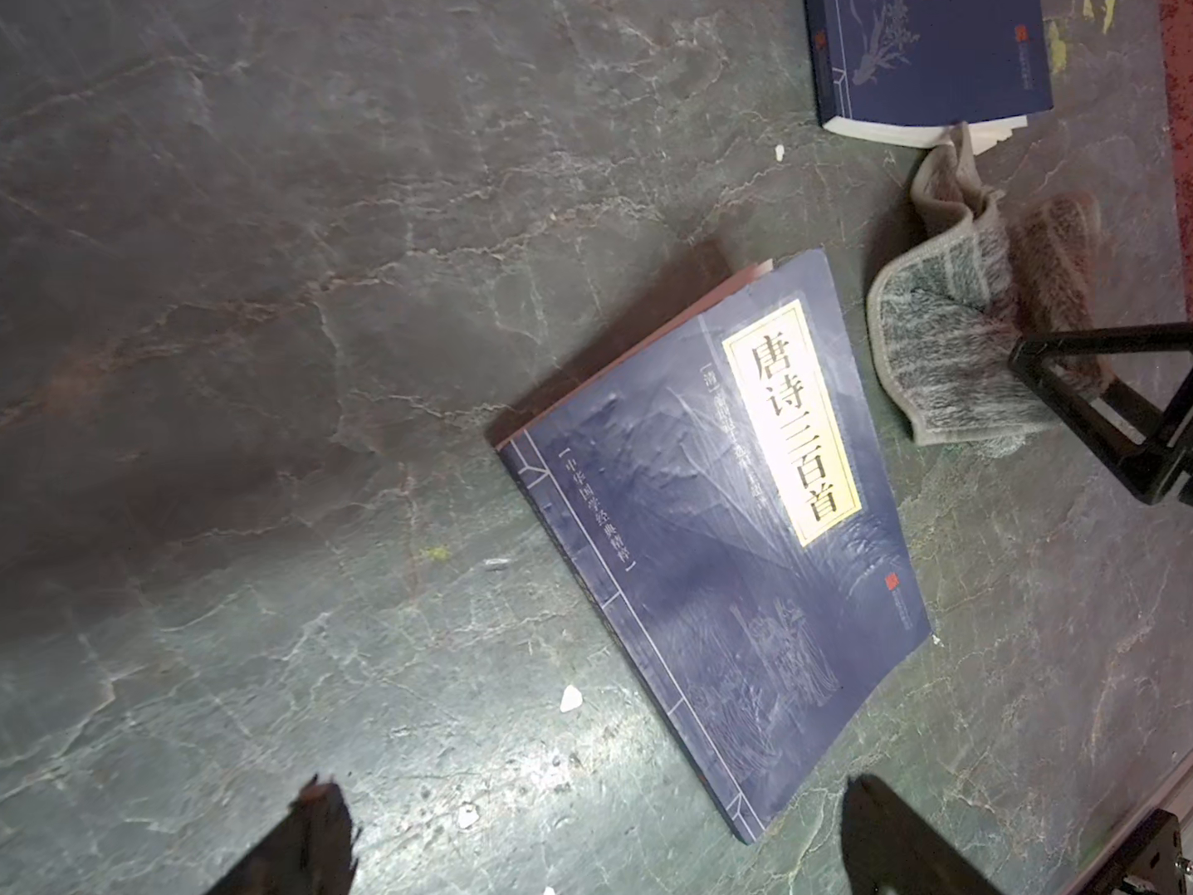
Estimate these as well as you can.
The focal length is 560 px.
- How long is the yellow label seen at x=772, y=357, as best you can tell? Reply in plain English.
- Looks like 8.9 cm.
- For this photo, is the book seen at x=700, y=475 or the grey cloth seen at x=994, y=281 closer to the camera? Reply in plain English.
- The book is closer.
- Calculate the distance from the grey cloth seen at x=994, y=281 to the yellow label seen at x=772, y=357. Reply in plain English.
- About 14.9 cm, straight-line.
